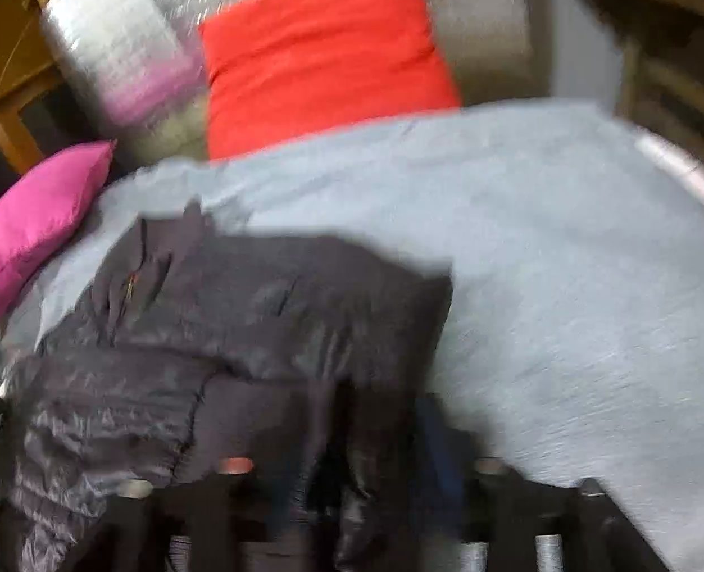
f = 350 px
### am i right that the surface at [577, 237] is further from camera than the surface at [333, 348]
(yes/no)
Yes.

### What depth would a depth sensor at the camera report for the surface at [585, 166] in mm?
Around 236 mm.

### Estimate the distance from the camera to the surface at [647, 348]. Use mm.
Around 128 mm.

### Estimate the distance from the camera to the surface at [268, 18]. Use mm.
Around 440 mm.

### How far away from the viewer does the surface at [170, 180] sit in mm?
Around 393 mm.

